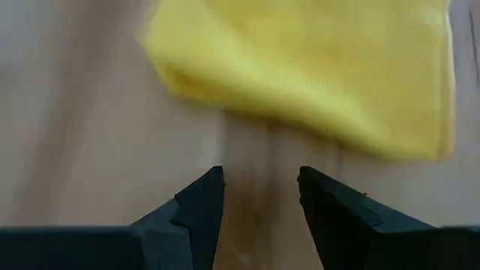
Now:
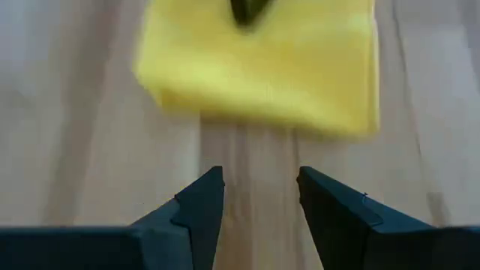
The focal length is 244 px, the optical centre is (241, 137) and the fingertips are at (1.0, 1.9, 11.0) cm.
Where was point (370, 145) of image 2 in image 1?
[438, 170]
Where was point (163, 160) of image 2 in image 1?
[171, 156]
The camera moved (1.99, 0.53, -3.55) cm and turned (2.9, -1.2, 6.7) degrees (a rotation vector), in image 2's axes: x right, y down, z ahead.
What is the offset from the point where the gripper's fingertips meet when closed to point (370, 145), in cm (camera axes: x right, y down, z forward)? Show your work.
In image 1: (438, 170)
Lens distortion: small
Without the rotation = (438, 170) rotated by (-2.9, 1.2, -6.7) degrees = (451, 159)
Shift in x = 451 - 370 = 81 px
Pixels from centre = 451 - 241 = 210 px
Depth = (focal length · move right - pixels from centre · move ahead) / shift = (244 · 1.99 - 210 · (-3.55)) / 81 = (485.56 - (-745.5)) / 81 = 1231.06 / 81 = 15.2 cm
Right of the camera = (x - centre x) · depth / focal length = (370 - 241) · 15.2 / 244 = 8.0 cm
Down from the camera = (y - centre y) · depth / focal length = (145 - 137) · 15.2 / 244 = 0.5 cm
From the fingertips = (right, down, depth) - fingertips = (8.0, 0.5, 15.2) - (1.0, 1.9, 11.0) = (7.0, -1.4, 4.2) cm
If I closed now, would that point be between the fingertips? no
